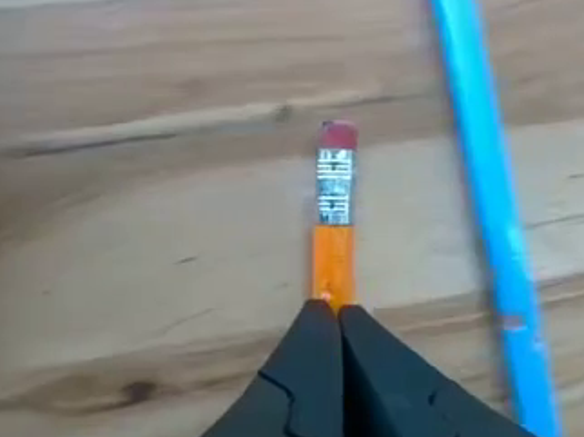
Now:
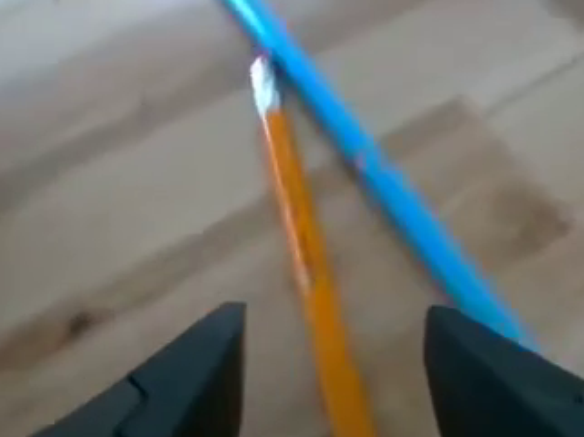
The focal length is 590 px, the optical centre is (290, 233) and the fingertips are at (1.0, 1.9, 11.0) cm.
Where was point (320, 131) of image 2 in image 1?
[478, 246]
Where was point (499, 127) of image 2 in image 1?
out of view
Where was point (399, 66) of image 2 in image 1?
out of view
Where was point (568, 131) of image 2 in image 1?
out of view
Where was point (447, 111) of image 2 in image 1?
out of view
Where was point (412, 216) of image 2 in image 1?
[531, 389]
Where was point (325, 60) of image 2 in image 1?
[521, 145]
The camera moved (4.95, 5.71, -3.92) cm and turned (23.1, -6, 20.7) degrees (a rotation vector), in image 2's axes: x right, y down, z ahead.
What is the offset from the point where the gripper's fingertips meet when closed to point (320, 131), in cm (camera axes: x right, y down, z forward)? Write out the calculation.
Same point in image 1: (478, 246)
Lens distortion: small
Corrected for the turn = (478, 246) rotated by (-23.1, 6, -20.7) degrees = (602, 409)
Disparity in x = 602 - 320 = 282 px
Pixels from centre = 602 - 290 = 312 px
Depth = (focal length * move right - pixels from centre * move ahead) / disparity = (590 * 4.95 - 312 * (-3.92)) / 282 = (2920.5 - (-1223.04)) / 282 = 4143.54 / 282 = 14.7 cm
Right of the camera = (x - centre x) * depth / focal length = (320 - 290) * 14.7 / 590 = 0.7 cm
Down from the camera = (y - centre y) * depth / focal length = (131 - 233) * 14.7 / 590 = -2.5 cm
Offset = (right, down, depth) - fingertips = (0.7, -2.5, 14.7) - (1.0, 1.9, 11.0) = (-0.3, -4.4, 3.7) cm
Between the fingers? no
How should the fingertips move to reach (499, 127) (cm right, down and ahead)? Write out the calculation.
Same point in image 1: out of view, so can't triangulate
Depth by eye ≈ 14.2 cm
Right of the camera = (x - centre x) * depth / focal length = (499 - 290) * 14.2 / 590 = 5.0 cm
Down from the camera = (y - centre y) * depth / focal length = (127 - 233) * 14.2 / 590 = -2.6 cm
Offset = (right, down, depth) - fingertips = (5.0, -2.6, 14.2) - (1.0, 1.9, 11.0) = (4.0, -4.5, 3.2) cm
Between the fingers? no
